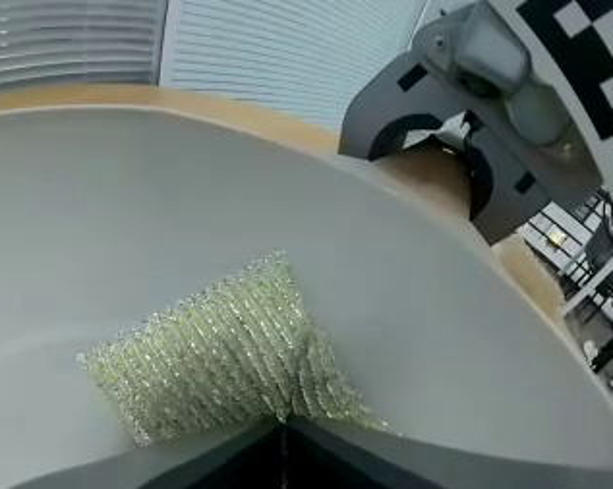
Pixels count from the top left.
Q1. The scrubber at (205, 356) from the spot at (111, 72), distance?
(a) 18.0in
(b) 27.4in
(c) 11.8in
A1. b

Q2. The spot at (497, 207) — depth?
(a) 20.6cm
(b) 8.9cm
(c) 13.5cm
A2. c

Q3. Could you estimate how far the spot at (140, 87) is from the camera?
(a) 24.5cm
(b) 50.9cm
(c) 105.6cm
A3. b

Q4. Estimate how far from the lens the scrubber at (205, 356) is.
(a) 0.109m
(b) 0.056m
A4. a

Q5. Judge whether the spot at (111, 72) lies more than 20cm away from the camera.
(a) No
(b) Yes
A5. b

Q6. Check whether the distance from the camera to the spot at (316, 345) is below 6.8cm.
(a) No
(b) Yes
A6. a

